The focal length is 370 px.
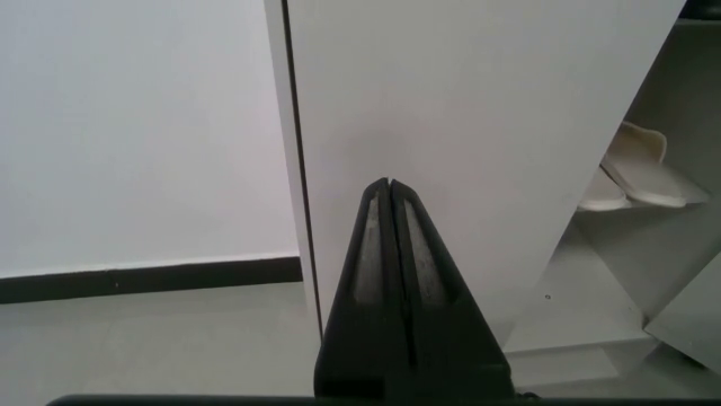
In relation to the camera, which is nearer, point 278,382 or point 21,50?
point 21,50

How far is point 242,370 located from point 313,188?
50.4 centimetres

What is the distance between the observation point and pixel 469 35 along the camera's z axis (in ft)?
0.710

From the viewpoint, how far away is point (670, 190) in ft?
1.401

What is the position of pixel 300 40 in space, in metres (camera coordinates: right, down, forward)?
(-0.032, -0.091, 0.201)

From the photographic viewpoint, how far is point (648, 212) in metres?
0.538

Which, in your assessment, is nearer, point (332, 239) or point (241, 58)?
point (332, 239)

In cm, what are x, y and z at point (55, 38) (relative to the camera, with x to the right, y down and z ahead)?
(-37.0, -20.5, 45.0)

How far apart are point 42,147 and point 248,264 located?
367mm

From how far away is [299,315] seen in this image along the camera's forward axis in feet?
2.332

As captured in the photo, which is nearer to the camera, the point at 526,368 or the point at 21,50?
the point at 21,50

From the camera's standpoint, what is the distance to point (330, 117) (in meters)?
0.235

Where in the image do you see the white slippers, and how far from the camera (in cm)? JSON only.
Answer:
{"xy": [637, 169], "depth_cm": 45.7}

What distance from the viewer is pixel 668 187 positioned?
42.9cm

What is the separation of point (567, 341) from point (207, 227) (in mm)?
612

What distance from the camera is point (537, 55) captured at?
0.232 m

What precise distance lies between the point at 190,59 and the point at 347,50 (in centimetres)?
35.5

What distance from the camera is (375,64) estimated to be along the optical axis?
21.9 centimetres
